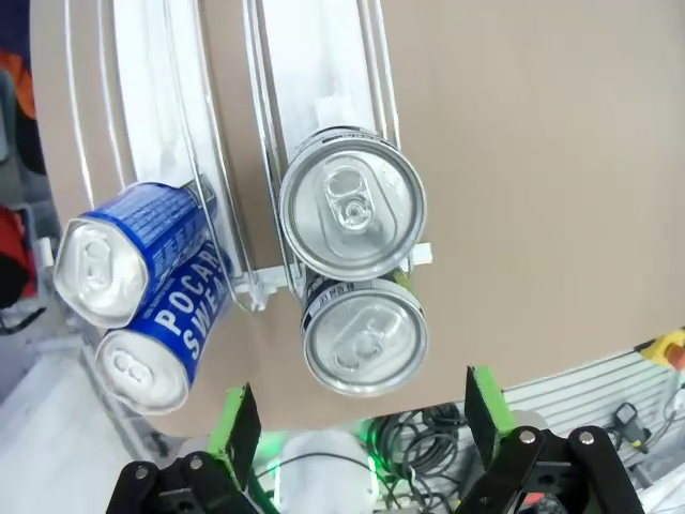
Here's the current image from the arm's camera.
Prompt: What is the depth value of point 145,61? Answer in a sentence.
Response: Seen from the camera, point 145,61 lies at a depth of 0.23 meters.

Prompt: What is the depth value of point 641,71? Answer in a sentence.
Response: Seen from the camera, point 641,71 lies at a depth of 0.25 meters.

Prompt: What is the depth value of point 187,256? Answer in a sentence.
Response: Seen from the camera, point 187,256 lies at a depth of 0.22 meters.

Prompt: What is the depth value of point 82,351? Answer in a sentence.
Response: Seen from the camera, point 82,351 lies at a depth of 1.31 meters.

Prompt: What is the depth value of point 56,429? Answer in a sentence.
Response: Seen from the camera, point 56,429 lies at a depth of 1.07 meters.

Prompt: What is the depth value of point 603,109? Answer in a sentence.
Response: Seen from the camera, point 603,109 lies at a depth of 0.27 meters.

